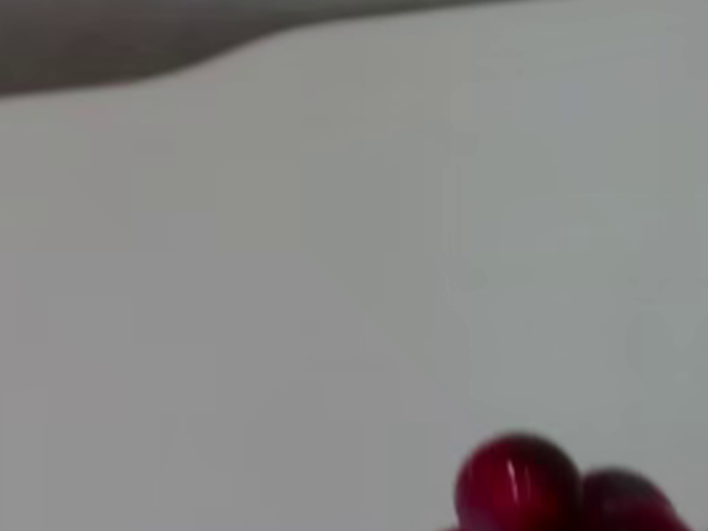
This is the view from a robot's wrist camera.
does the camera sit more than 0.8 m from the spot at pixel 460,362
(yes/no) No
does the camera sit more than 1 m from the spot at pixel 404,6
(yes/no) No
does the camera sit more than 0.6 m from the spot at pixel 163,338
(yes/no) No
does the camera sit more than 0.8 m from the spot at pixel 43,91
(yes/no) No
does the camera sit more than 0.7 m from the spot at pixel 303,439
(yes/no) No
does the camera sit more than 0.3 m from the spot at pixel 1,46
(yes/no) Yes
